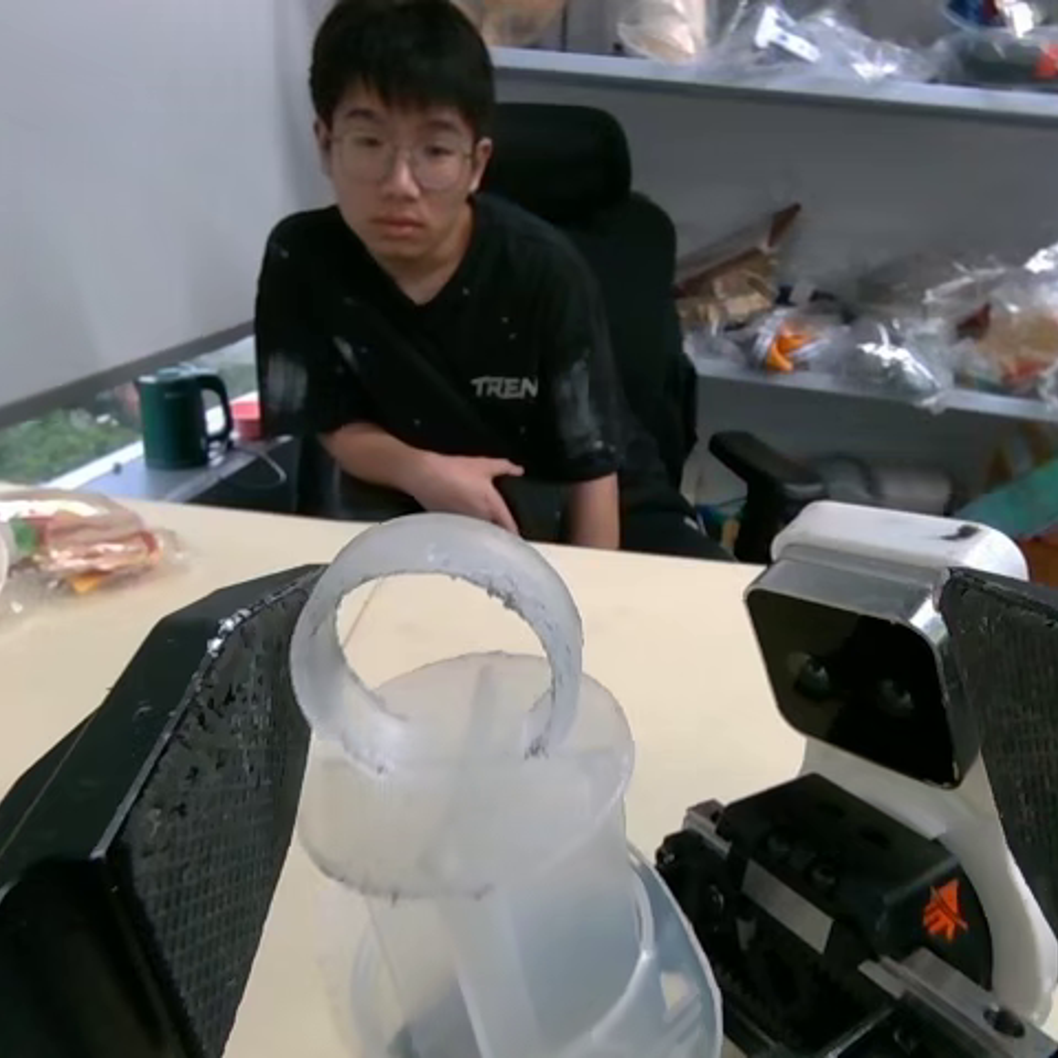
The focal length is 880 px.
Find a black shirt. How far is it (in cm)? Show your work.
Pixel: (494, 369)
Endpoints: (259, 294), (609, 353)
Apparent size = √((609 - 259)² + (353 - 294)²) = 355 px
True size ≈ 42.1 cm
Distance = focal length · true size / apparent size = 880 · 42.1 / 355 = 104.4 cm
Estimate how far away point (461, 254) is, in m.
0.98
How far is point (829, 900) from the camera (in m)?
0.15
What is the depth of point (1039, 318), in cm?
137.0
